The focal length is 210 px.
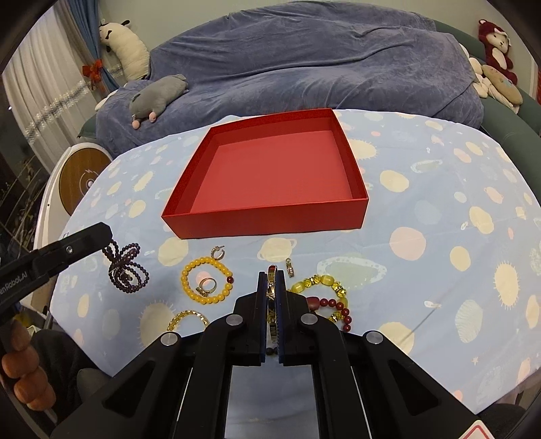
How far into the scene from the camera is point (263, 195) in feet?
0.966

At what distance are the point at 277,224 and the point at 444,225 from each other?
0.721 feet

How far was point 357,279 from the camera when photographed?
19.7 cm

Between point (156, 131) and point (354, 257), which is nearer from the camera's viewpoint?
point (354, 257)

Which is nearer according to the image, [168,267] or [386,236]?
[386,236]

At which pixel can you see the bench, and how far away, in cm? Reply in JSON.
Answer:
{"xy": [439, 209], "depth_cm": 21.8}

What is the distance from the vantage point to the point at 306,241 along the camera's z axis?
23.5cm

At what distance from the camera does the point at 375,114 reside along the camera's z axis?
0.396 m

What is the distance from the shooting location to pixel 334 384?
0.154 feet

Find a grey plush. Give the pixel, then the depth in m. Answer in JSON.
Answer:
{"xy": [157, 96], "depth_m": 0.868}

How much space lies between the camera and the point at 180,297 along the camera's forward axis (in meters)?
0.224

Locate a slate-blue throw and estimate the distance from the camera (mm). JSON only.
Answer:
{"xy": [304, 60], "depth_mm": 905}

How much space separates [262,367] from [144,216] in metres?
0.317

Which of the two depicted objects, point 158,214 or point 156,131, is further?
point 156,131

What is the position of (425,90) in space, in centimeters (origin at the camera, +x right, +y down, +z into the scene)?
(70.4, -62.9, 60.7)

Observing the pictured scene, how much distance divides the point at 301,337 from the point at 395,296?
154mm

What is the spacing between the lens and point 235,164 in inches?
14.02

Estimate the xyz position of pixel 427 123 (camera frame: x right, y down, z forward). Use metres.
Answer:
(0.368, -0.245, 0.347)

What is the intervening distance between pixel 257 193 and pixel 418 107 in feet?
2.954

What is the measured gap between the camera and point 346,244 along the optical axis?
0.223 m
